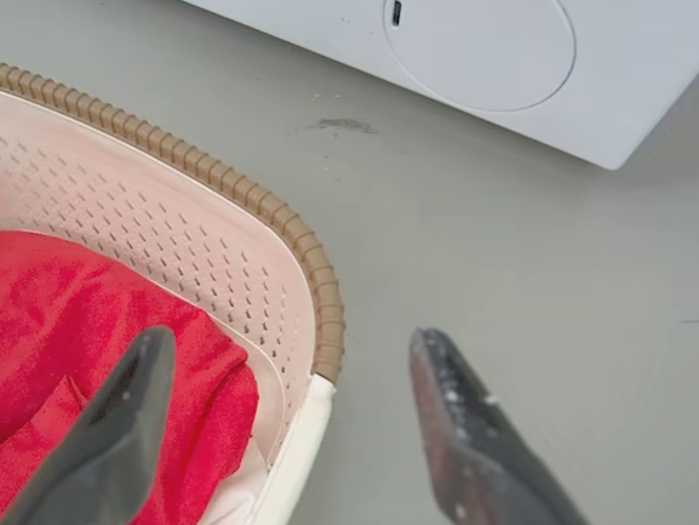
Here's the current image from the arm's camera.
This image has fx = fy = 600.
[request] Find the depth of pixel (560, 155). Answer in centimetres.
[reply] 47.1
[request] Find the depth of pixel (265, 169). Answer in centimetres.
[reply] 44.9
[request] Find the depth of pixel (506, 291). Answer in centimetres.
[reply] 42.2
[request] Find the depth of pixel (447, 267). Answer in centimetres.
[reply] 42.6
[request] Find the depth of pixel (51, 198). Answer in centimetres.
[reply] 34.0
